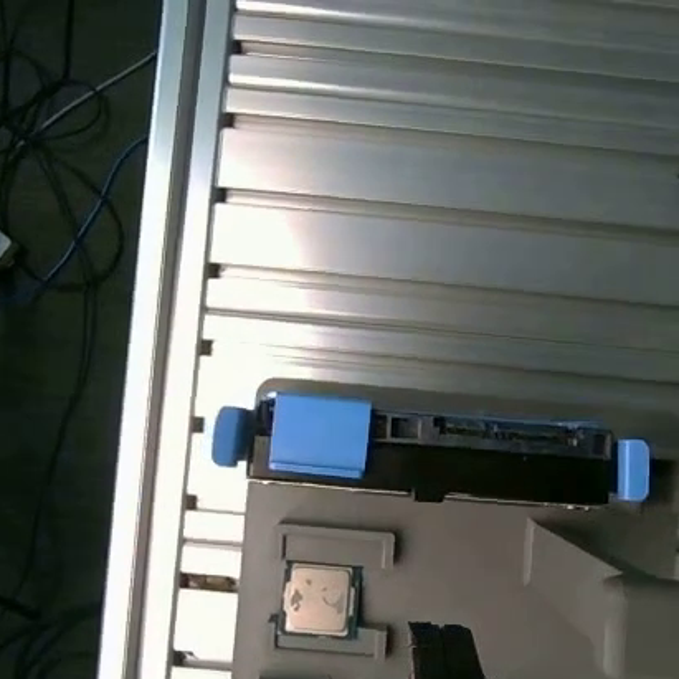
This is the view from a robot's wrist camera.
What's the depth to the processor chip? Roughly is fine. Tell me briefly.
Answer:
315 millimetres from the camera.
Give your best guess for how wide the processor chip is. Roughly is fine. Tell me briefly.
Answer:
36 millimetres, roughly.
